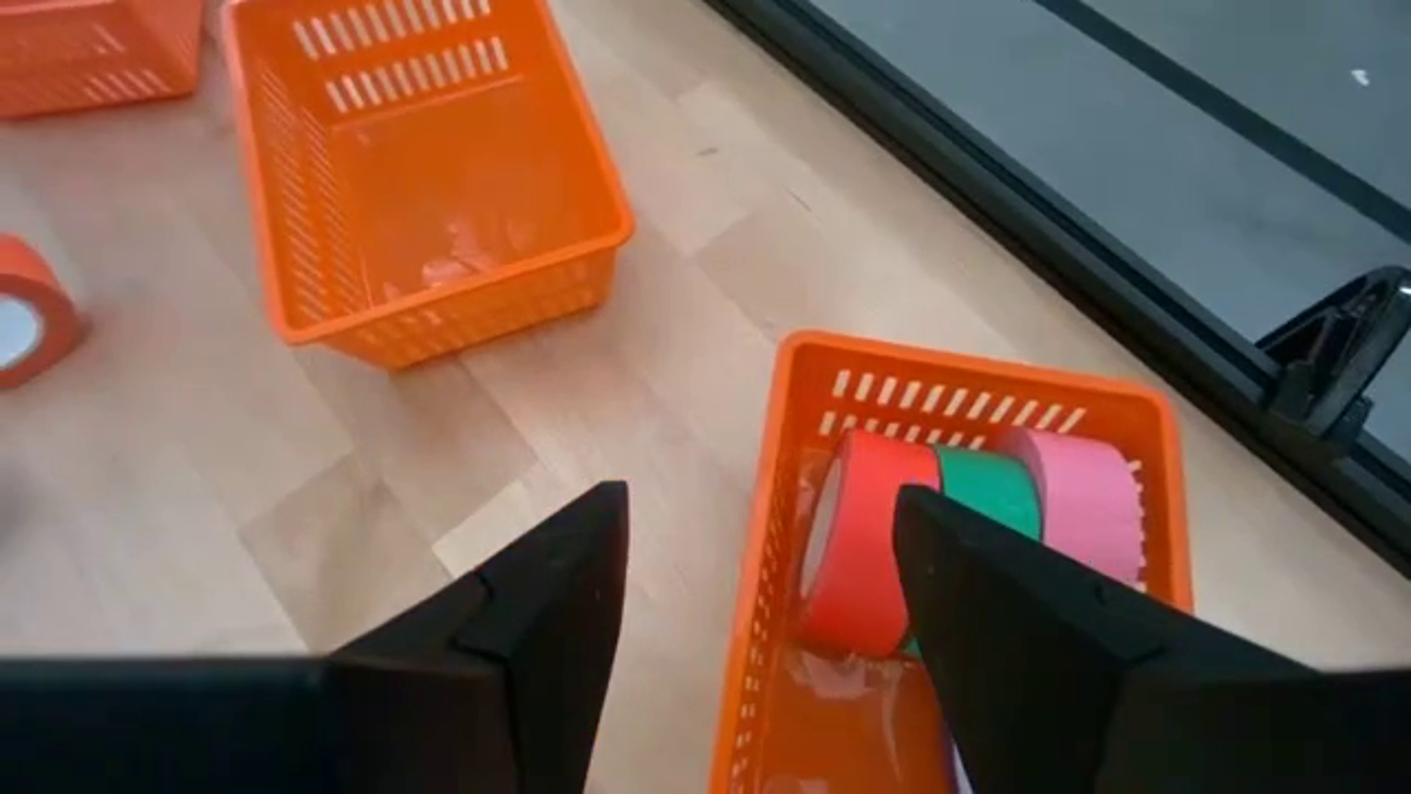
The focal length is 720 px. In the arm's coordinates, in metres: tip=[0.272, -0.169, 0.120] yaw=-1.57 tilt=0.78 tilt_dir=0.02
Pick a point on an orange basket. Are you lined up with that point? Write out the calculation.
Orange basket: pixel (860, 742)
Going straight down, the gripper lands at: (749, 595)
Gap right in the picture ~ 0.036 m
Gap up in the picture ~ -0.035 m
Picture right, in the arm's axes = (cos(yaw), sin(yaw)) = (cos(-1.57), sin(-1.57)) = (0.001, -1.000)
Picture up, in the arm's axes = (-sin(yaw), cos(yaw)) = (1.000, 0.001)
Move = gap right * picture right + gap up * picture up = 0.036 * (0.001, -1.000) + (-0.035) * (1.000, 0.001) = (-0.035, -0.036) m
Target = tip + move = (0.272, -0.169) + (-0.035, -0.036) = (0.237, -0.205) m
Length of the move = sqrt((-0.035)**2 + (-0.036)**2) = 0.050 m
Lined up (within 0.02 m)? 0.050 >= 0.02, so no
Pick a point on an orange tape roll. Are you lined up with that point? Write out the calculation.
Orange tape roll: pixel (40, 329)
Going straight down, the gripper lands at: (749, 595)
Gap right in the picture ~ -0.253 m
Gap up in the picture ~ 0.097 m
Picture right, in the arm's axes = (cos(yaw), sin(yaw)) = (cos(-1.57), sin(-1.57)) = (0.001, -1.000)
Picture up, in the arm's axes = (-sin(yaw), cos(yaw)) = (1.000, 0.001)
Move = gap right * picture right + gap up * picture up = -0.253 * (0.001, -1.000) + 0.097 * (1.000, 0.001) = (0.097, 0.253) m
Target = tip + move = (0.272, -0.169) + (0.097, 0.253) = (0.369, 0.084) m
Length of the move = sqrt(0.097**2 + 0.253**2) = 0.271 m
Lined up (within 0.02 m)? 0.271 >= 0.02, so no
